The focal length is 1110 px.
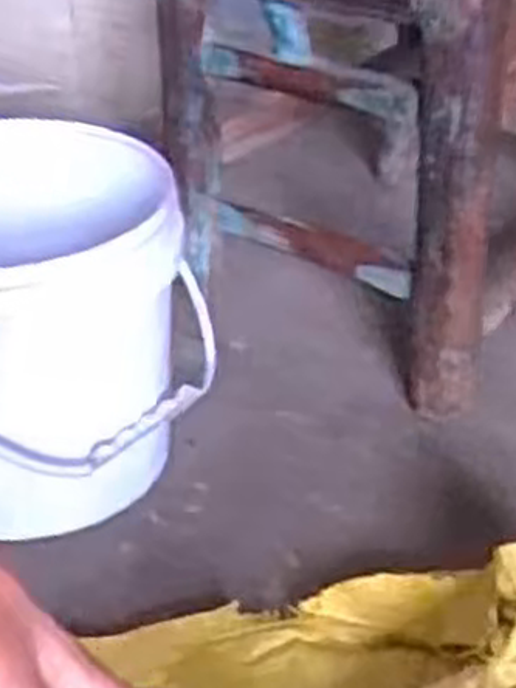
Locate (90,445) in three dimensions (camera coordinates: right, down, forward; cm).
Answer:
(-10.2, 6.2, 68.0)

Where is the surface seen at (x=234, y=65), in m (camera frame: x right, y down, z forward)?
(-0.016, -0.192, 0.777)

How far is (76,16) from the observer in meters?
1.041

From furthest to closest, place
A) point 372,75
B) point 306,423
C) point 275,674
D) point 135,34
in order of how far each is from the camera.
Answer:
point 135,34 > point 306,423 > point 372,75 > point 275,674

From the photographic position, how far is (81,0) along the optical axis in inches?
40.82

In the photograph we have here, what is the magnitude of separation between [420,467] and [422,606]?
0.139 meters

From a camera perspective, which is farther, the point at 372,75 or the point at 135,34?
the point at 135,34

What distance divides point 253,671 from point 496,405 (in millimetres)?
283

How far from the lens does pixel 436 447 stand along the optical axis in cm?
75.6

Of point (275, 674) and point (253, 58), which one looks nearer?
point (275, 674)

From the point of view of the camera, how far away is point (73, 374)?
0.647 meters

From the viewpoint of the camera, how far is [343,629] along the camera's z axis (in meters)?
0.622

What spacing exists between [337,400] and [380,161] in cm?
36.1

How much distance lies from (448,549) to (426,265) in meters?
0.186

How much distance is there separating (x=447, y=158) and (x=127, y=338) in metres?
0.229

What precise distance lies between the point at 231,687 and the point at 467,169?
13.68 inches

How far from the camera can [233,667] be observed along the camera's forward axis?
60.8cm

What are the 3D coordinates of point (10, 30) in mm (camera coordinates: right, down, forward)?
(-229, -290, 1048)

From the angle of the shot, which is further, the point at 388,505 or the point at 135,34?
the point at 135,34

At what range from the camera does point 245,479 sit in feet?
2.464

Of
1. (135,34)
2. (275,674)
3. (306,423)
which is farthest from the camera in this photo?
(135,34)

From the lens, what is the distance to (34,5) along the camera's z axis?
3.416ft

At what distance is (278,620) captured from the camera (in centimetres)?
62.4
